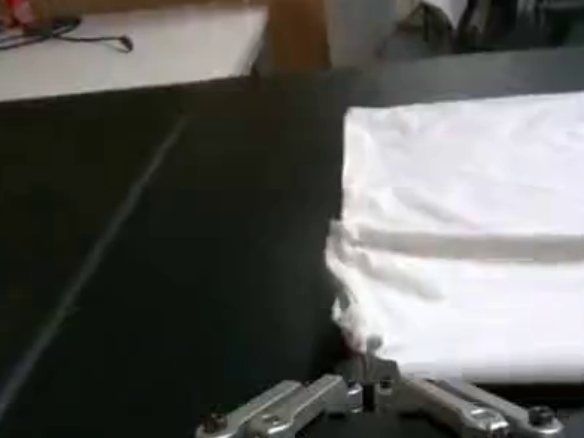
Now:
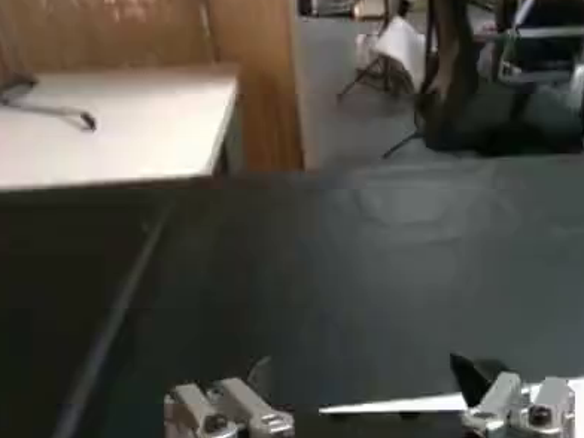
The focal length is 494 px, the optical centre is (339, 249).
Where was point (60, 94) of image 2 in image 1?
[103, 28]
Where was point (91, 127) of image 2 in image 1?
[129, 49]
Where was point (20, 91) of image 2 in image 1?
[67, 28]
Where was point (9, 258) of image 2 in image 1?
[58, 141]
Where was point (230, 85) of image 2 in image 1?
[261, 11]
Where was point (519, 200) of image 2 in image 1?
[533, 80]
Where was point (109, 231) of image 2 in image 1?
[145, 119]
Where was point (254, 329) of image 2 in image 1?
[270, 180]
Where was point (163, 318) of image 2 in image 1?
[190, 175]
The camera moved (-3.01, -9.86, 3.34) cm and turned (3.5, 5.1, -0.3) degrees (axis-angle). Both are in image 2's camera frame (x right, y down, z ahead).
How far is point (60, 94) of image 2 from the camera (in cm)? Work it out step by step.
In image 1: (103, 28)
Lens distortion: small
With the camera's turn undone = (103, 28) rotated by (-3.5, -5.1, 0.3) degrees = (55, 52)
Disparity in y = 52 − 94 = -42 px
Pixels from centre = 52 − 249 = -197 px
Depth = (focal length × move down − pixels from centre × move ahead) ÷ disparity = (494 × (-9.86) − (-197) × 3.34) ÷ (-42) = (-4870.84 − (-657.98)) ÷ (-42) = -4212.86 ÷ (-42) = 100.3 cm
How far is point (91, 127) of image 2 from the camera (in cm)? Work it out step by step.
In image 1: (129, 49)
Lens distortion: small
With the camera's turn undone = (129, 49) rotated by (-3.5, -5.1, 0.3) degrees = (82, 74)
Disparity in y = 74 − 127 = -53 px
Pixels from centre = 74 − 249 = -175 px
Depth = (focal length × move down − pixels from centre × move ahead) ÷ disparity = (494 × (-9.86) − (-175) × 3.34) ÷ (-53) = (-4870.84 − (-584.5)) ÷ (-53) = -4286.34 ÷ (-53) = 80.9 cm
